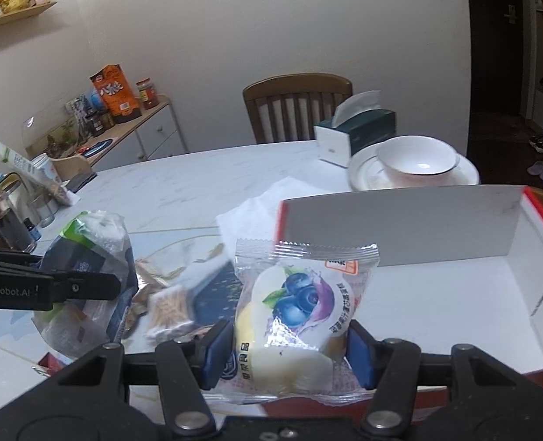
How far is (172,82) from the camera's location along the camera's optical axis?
51.33 inches

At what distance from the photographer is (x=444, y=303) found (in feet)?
1.01

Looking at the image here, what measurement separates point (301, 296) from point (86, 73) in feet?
5.16

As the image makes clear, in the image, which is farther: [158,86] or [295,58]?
[158,86]

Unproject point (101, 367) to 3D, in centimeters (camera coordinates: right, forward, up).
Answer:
(-4.7, 7.3, -3.8)

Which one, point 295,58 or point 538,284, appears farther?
point 295,58

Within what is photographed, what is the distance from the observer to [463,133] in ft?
3.87

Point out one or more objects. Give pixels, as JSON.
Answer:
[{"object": "clear-wrapped blueberry bread packet", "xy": [301, 310]}]

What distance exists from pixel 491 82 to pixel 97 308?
3.12 metres

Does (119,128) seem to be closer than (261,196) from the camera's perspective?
No

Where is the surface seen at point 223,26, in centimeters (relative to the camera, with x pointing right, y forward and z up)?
(-20.0, 112.5, 77.3)

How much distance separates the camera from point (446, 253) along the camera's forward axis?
1.135ft

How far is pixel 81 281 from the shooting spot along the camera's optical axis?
0.509 ft

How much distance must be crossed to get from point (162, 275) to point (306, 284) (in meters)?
0.36

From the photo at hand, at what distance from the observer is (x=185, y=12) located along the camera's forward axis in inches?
43.40

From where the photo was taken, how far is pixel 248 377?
0.380 feet

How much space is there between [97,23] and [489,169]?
235.0cm

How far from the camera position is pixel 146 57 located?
1240 millimetres
